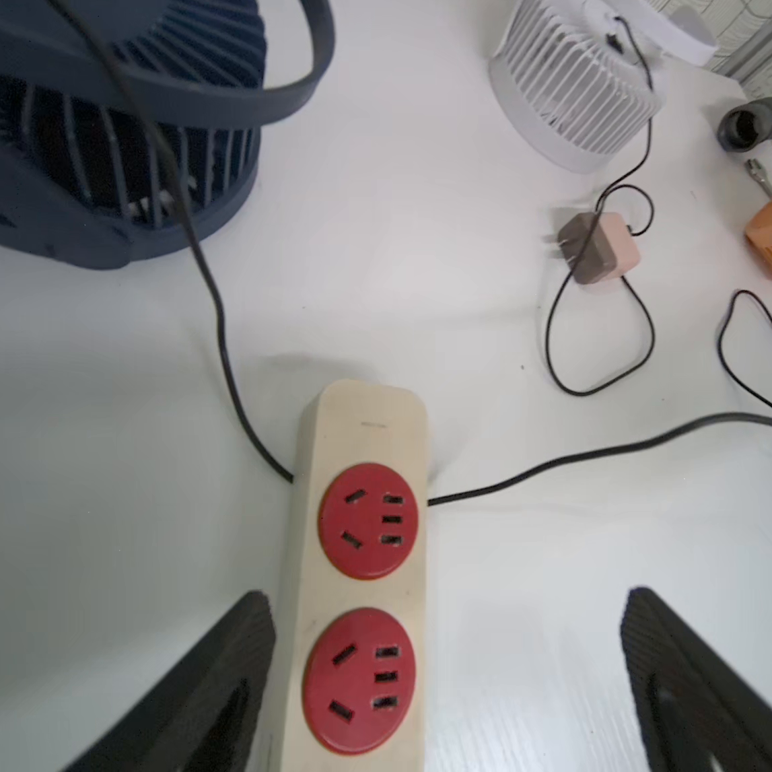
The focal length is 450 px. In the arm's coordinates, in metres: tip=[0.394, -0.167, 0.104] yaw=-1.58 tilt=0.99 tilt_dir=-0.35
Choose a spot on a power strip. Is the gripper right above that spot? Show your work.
Power strip: at (342, 719)
Spot straight below the gripper: (363, 604)
Error right in the image ≈ -0.004 m
Error up in the image ≈ -0.028 m
Image right, in the arm's axes = (cos(yaw), sin(yaw)) = (cos(-1.58), sin(-1.58)) = (-0.009, -1.000)
Image up, in the arm's axes = (-sin(yaw), cos(yaw)) = (1.000, -0.009)
Move = error right × image right + error up × image up = -0.004 × (-0.009, -1.000) + (-0.028) × (1.000, -0.009) = (-0.028, 0.004) m
Target = tip + move = (0.394, -0.167) + (-0.028, 0.004) = (0.366, -0.163) m
Distance to move = √((-0.028)² + 0.004²) = 0.028 m
Lined up (within 0.02 m)? 0.028 ≥ 0.02, so no
